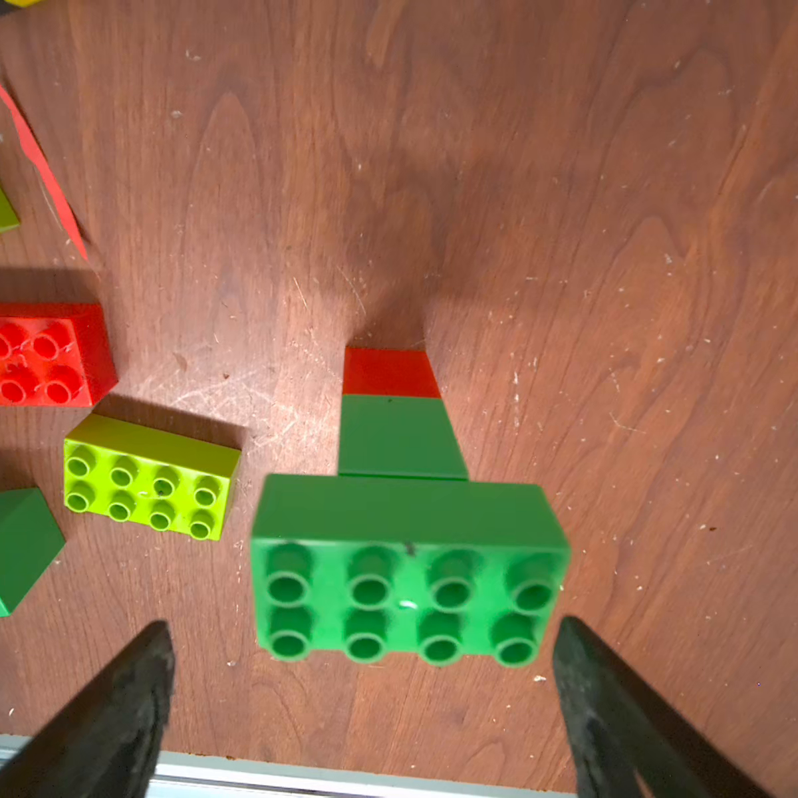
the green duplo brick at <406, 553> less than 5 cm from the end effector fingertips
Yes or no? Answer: Yes.
